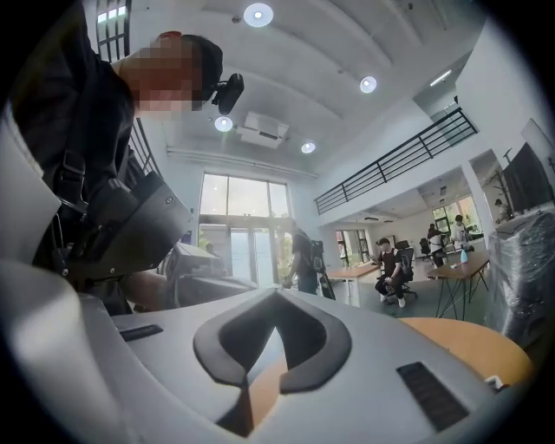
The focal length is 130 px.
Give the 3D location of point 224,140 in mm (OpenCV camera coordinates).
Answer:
(-2109, -3175, 4521)

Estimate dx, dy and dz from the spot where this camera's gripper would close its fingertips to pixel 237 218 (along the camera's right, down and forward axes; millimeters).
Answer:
(-1635, -122, 5114)

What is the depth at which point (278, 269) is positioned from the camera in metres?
5.479

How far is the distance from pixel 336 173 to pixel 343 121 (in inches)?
95.87

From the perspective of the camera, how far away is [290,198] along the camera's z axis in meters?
6.295

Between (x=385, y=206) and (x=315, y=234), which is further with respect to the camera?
(x=315, y=234)

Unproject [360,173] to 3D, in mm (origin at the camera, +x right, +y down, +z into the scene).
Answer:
(3236, -1859, 4432)

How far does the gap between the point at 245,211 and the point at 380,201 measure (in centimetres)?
513.9

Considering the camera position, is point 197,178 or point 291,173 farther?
point 291,173

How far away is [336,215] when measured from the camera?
5569mm

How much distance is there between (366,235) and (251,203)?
27.227 ft

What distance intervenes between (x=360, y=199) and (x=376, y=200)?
0.675m

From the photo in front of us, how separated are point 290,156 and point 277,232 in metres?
4.124

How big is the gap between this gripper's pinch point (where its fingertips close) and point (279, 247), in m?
5.773

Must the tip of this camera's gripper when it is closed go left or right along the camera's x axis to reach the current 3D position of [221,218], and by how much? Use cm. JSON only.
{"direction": "left", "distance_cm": 218.0}

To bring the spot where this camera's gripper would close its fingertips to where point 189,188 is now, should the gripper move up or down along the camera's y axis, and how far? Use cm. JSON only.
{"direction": "up", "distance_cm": 126.5}

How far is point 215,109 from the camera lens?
3.627 m

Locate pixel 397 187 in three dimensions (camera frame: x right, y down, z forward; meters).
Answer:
(3.763, -1.031, 3.169)

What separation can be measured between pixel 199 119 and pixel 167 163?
209.7 centimetres

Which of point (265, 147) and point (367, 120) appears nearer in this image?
point (367, 120)

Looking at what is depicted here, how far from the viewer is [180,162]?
4.311 m

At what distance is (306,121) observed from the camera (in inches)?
185.05

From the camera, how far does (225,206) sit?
509.2 cm

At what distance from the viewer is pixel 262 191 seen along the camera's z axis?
6.090 m

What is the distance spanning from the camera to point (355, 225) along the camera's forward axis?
26.332 ft
